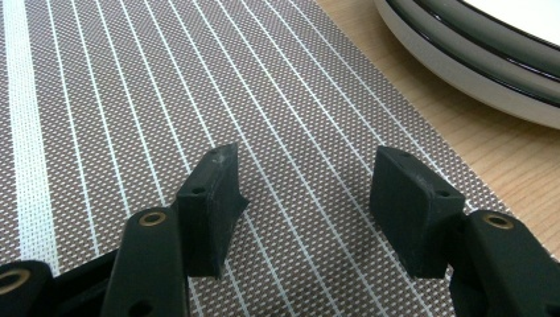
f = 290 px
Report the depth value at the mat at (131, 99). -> I'd say 0.131 m.
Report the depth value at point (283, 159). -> I'd say 0.117 m.
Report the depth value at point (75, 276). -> I'd say 0.060 m.
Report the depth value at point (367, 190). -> I'd say 0.110 m.
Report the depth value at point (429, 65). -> I'd say 0.118 m.
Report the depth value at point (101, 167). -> I'd say 0.114 m.
